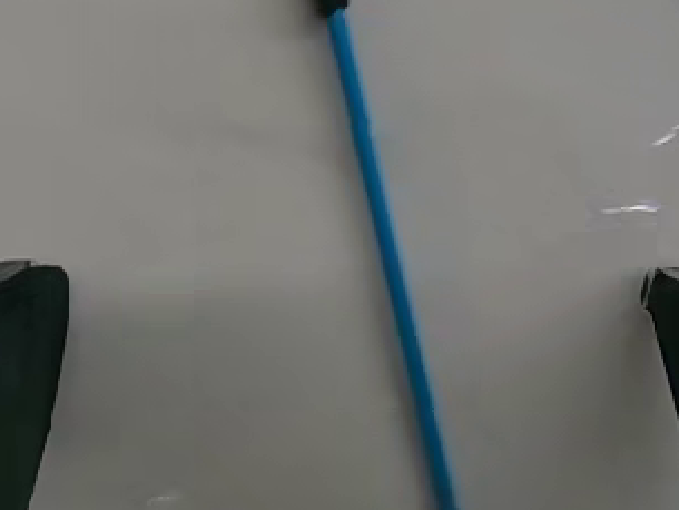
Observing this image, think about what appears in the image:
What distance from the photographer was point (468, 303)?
0.338 feet

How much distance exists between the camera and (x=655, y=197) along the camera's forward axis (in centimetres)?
10.6

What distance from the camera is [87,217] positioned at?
99mm

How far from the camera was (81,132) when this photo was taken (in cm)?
9.9

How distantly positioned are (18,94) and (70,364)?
3.1cm

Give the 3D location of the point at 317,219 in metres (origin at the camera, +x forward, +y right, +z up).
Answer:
(0.101, -0.003, 0.004)

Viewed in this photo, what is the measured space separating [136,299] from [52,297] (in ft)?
0.035

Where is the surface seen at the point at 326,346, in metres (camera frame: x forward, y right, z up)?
(0.101, -0.002, -0.011)

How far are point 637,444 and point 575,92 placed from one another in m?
0.042

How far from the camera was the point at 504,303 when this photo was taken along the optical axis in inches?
4.08

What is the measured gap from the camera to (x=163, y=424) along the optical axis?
0.100m

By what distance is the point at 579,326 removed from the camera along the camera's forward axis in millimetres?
104

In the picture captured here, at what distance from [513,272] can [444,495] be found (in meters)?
0.027

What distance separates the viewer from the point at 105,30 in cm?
9.8

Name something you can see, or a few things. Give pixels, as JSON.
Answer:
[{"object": "thin wire handle", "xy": [384, 246]}]
